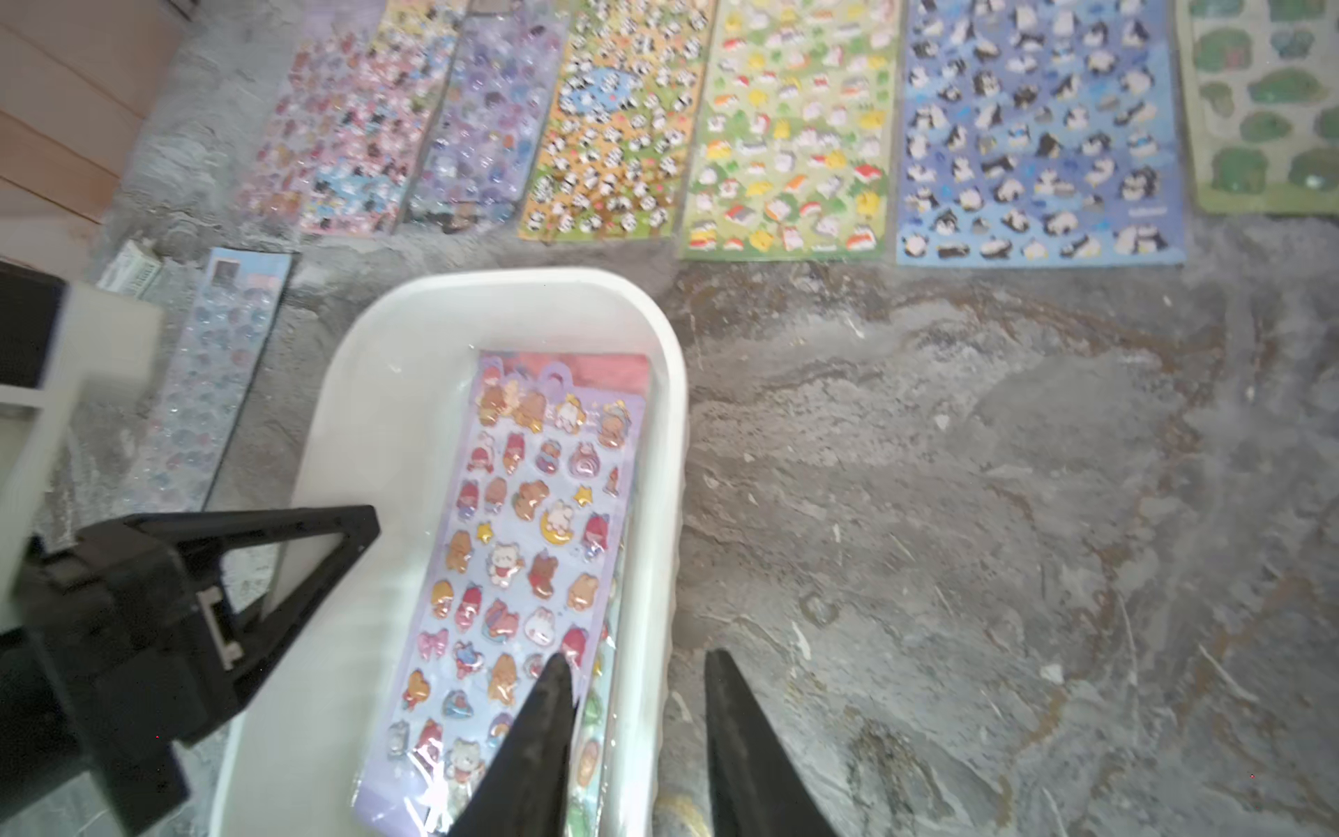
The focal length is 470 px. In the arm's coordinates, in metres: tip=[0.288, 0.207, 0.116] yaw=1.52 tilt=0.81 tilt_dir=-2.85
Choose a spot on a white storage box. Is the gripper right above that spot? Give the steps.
White storage box: pixel (379, 455)
Spot straight below the gripper: (732, 620)
Gap right in the image ≈ -0.160 m
Gap up in the image ≈ 0.066 m
Image right, in the arm's axes = (cos(yaw), sin(yaw)) = (cos(1.52), sin(1.52)) = (0.051, 0.999)
Image up, in the arm's axes = (-sin(yaw), cos(yaw)) = (-0.999, 0.051)
Move = gap right · image right + gap up · image up = -0.160 · (0.051, 0.999) + 0.066 · (-0.999, 0.051) = (-0.074, -0.156) m
New position = tip + move = (0.288, 0.207) + (-0.074, -0.156) = (0.214, 0.051) m
Distance to move = √((-0.074)² + (-0.156)²) = 0.173 m
Lined up (within 0.02 m)? 0.173 ≥ 0.02, so no
